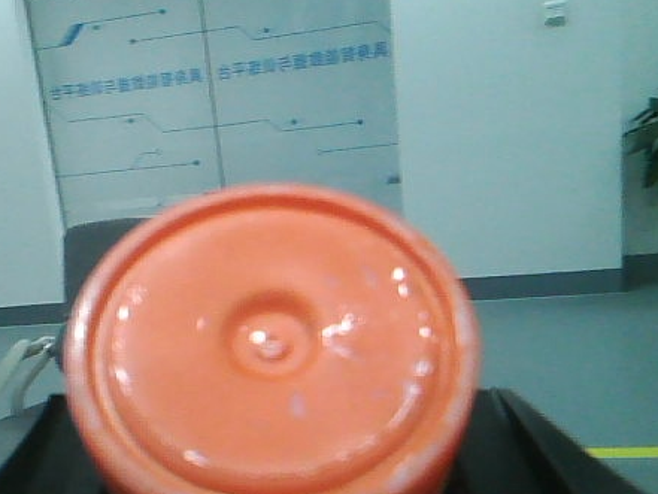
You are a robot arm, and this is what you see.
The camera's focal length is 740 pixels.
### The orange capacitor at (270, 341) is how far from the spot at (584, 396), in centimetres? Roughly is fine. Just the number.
252

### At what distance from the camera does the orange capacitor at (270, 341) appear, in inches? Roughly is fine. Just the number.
4

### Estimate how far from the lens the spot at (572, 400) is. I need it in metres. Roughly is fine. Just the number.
2.40

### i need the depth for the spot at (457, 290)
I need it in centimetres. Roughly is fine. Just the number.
9

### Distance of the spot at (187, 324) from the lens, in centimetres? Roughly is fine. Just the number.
9

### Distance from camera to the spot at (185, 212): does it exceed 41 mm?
yes

